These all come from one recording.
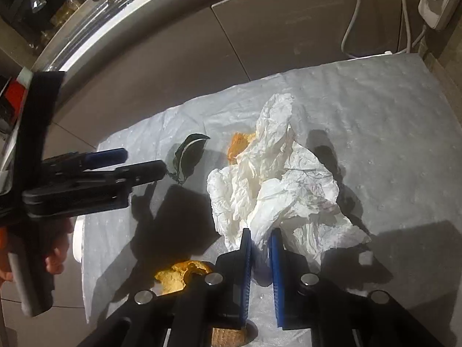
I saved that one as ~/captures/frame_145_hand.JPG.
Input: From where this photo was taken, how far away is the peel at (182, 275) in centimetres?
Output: 20.0
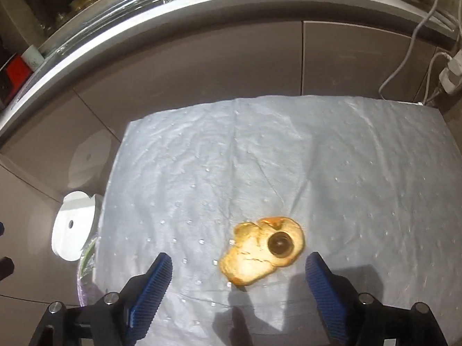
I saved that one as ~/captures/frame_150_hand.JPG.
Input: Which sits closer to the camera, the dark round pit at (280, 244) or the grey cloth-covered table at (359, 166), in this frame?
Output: dark round pit
